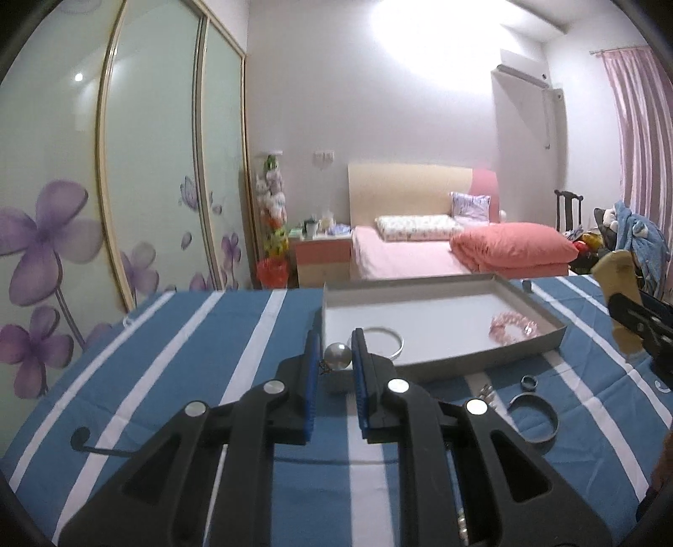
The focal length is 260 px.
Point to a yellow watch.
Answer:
(618, 278)

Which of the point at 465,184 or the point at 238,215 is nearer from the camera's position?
the point at 238,215

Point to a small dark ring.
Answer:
(528, 382)

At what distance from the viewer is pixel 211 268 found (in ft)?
4.827

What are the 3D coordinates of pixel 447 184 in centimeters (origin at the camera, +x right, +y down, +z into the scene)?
(97.9, -79.9, 203.8)

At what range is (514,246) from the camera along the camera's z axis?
1.059m

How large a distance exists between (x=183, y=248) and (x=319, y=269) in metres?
1.087

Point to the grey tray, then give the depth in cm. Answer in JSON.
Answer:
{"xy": [446, 360], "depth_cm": 22.8}

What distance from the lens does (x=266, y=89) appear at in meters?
1.803

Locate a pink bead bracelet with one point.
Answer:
[514, 329]

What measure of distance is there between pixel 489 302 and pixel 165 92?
4.905ft

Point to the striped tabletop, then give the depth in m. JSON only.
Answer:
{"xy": [177, 337], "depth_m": 0.332}

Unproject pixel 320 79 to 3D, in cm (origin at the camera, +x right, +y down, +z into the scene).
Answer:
(-13.7, -170.3, 178.5)

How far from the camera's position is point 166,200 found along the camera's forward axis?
99.6 centimetres

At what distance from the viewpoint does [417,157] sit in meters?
2.034

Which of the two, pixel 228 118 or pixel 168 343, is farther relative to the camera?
pixel 228 118

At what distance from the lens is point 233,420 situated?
2.59 inches

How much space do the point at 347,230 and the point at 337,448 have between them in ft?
6.341

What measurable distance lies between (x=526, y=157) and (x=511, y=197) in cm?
51.5

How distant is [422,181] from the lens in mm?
2043

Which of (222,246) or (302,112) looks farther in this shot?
(302,112)

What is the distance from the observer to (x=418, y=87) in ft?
5.899

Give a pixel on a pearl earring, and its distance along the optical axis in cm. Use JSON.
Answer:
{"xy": [337, 357], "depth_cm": 11.4}
